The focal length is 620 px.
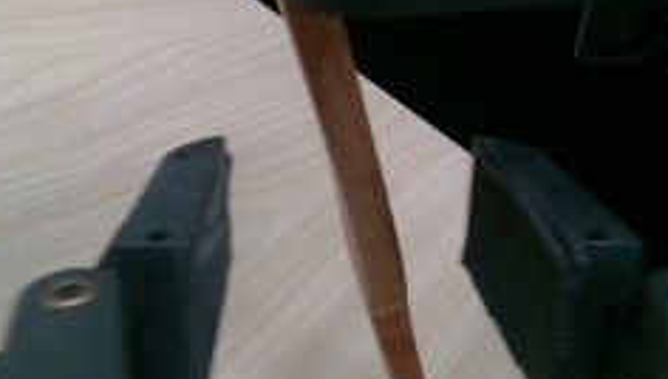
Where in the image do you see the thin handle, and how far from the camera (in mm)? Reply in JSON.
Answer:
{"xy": [358, 190], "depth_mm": 90}

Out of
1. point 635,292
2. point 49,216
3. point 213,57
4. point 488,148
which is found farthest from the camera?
point 213,57

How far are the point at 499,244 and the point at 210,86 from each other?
28.0 cm

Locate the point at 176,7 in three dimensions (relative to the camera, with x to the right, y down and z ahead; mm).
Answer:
(-108, -125, 407)

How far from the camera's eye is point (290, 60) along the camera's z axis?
0.420 m

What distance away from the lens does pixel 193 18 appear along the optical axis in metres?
0.402

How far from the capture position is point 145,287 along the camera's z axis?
0.072 metres

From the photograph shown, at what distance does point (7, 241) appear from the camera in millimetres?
207

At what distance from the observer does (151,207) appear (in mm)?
80

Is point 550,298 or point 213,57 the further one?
point 213,57

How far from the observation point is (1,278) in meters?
0.196

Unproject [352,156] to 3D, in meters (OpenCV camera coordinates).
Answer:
(0.002, -0.005, 0.087)

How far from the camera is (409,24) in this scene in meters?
1.106

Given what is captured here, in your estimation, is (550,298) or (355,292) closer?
(550,298)

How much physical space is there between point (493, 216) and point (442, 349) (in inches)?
7.28

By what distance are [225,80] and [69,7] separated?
3.98 inches

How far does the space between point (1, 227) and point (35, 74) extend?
0.337ft

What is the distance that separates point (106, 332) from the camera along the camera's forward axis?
0.061m
